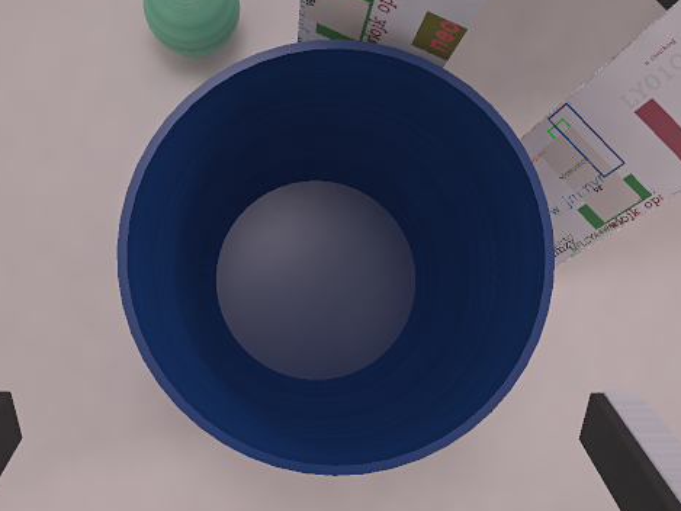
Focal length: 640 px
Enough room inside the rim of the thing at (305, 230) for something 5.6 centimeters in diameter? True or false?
True.
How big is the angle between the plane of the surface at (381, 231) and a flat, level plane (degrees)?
~0 deg.
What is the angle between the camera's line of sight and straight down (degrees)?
~9 deg.
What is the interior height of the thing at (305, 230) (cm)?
~9.8 centimeters.
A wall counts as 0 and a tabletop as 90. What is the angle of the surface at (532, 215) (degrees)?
~1 deg.
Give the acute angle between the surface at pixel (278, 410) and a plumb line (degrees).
~11 deg.
